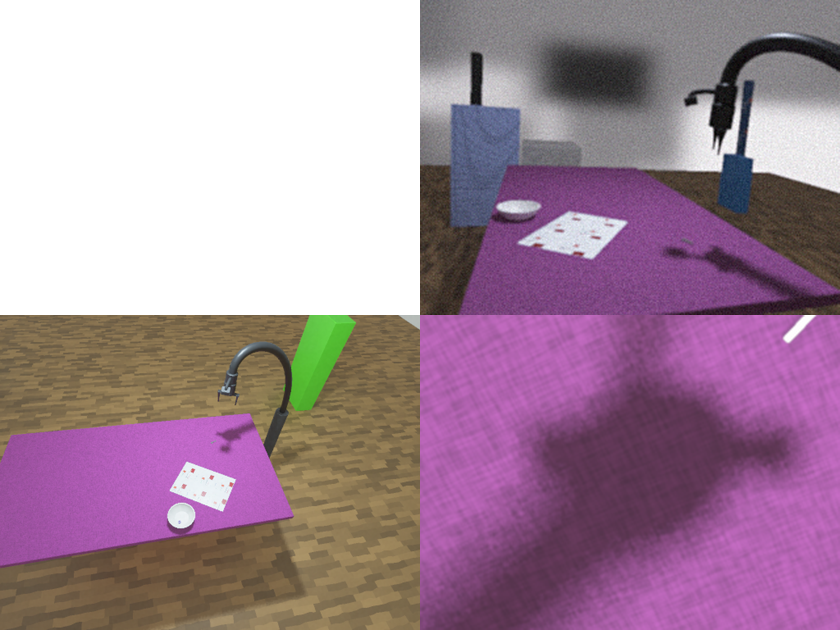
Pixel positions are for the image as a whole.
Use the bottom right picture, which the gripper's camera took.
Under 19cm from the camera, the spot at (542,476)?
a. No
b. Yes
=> a
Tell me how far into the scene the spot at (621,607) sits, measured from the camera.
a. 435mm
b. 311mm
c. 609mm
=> a
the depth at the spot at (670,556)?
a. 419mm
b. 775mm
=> a
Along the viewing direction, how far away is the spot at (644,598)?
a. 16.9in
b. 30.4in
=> a
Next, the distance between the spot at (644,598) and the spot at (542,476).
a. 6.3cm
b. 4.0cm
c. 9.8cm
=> c
